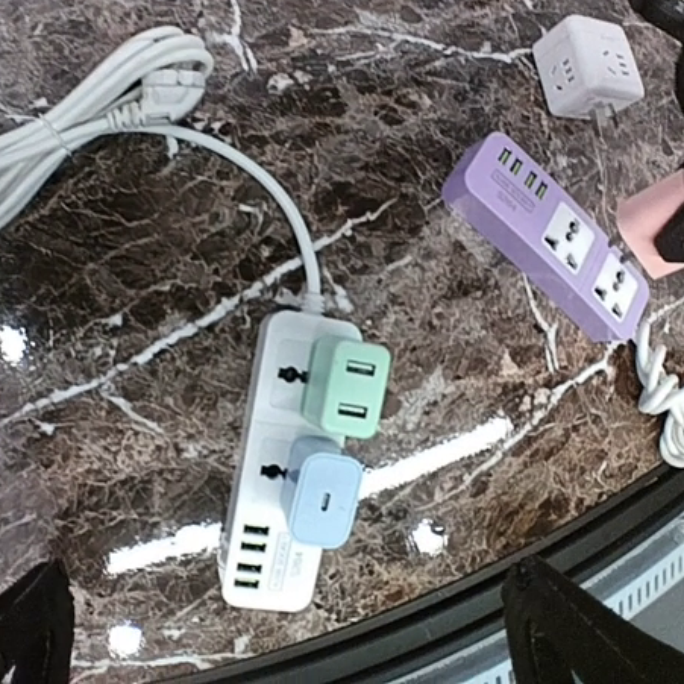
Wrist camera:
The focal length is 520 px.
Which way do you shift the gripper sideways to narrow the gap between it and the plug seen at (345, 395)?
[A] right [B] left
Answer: A
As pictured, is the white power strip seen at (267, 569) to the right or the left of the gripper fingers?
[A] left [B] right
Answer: A
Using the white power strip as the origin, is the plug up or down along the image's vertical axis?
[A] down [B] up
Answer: B
